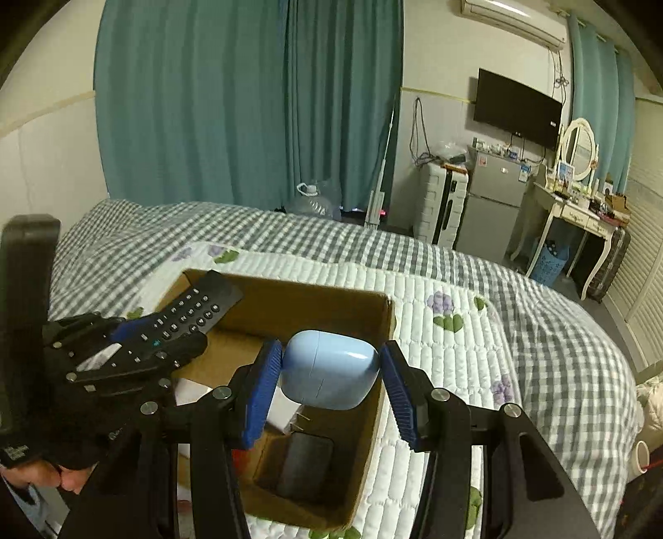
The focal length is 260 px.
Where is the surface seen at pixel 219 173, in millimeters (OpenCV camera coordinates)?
(-641, -602, 1286)

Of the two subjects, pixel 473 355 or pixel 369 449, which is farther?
pixel 473 355

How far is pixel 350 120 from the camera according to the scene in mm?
1707

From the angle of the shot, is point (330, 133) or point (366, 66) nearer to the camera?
point (366, 66)

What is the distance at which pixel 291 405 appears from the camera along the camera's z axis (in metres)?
0.227

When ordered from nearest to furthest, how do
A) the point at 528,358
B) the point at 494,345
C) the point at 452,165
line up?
1. the point at 528,358
2. the point at 494,345
3. the point at 452,165

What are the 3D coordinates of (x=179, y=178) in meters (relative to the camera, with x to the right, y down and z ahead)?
(-0.760, -0.501, 1.054)

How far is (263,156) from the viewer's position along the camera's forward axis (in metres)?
1.671

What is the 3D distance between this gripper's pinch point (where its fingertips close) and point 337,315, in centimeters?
11.0

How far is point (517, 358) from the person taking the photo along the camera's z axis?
0.789 feet

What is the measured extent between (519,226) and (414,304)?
190.2cm

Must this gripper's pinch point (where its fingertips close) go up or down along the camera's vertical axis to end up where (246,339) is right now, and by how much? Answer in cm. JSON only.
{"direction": "down", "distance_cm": 4.0}

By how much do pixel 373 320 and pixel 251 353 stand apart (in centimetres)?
15.5

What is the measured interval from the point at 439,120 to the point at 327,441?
6.512 ft

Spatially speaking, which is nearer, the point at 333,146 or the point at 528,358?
the point at 528,358

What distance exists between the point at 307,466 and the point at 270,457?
0.054 m

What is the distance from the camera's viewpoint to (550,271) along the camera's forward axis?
134.1cm

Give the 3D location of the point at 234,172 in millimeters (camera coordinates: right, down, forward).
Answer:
(-598, -660, 1419)

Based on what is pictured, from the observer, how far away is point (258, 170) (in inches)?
65.17

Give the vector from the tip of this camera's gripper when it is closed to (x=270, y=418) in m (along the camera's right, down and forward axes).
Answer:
(-0.059, 0.099, 0.088)

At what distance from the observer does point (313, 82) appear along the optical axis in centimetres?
159.9

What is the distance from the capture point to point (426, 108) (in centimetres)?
146.7

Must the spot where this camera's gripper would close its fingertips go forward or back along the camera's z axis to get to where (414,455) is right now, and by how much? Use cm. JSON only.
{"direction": "forward", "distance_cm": 6.4}

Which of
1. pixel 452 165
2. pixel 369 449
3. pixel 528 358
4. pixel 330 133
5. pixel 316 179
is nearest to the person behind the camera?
pixel 369 449

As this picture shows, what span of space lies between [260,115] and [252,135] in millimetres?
184

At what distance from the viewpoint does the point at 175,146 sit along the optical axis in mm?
950

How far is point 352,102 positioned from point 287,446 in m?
2.081
